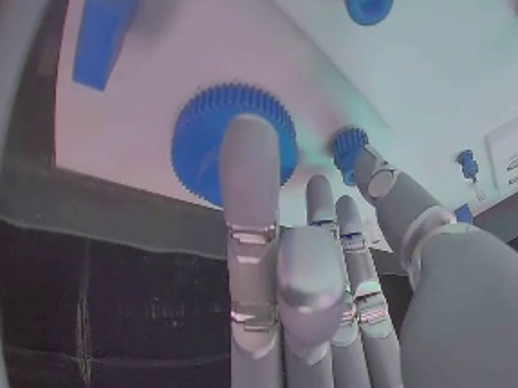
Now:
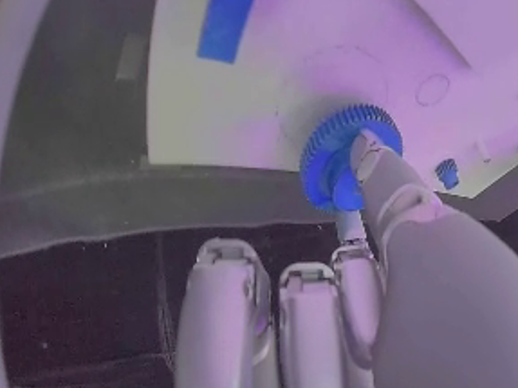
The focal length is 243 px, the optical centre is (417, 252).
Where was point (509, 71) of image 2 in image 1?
[437, 133]
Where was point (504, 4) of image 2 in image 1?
[422, 54]
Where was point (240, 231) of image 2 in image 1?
[148, 254]
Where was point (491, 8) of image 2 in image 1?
[406, 57]
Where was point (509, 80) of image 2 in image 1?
[438, 143]
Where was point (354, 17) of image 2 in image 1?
[249, 50]
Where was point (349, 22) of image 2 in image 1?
[243, 55]
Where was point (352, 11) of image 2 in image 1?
[246, 43]
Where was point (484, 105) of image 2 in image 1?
[409, 166]
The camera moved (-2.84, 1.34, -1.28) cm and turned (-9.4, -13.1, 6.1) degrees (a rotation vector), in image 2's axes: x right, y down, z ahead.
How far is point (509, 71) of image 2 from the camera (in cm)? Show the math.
Same point in image 1: (437, 133)
Lens distortion: too large to triangulate
Depth by eye ≈ 15.3 cm
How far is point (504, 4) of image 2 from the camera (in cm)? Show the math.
Same point in image 1: (422, 54)
Lens distortion: too large to triangulate
Depth by eye ≈ 8.9 cm
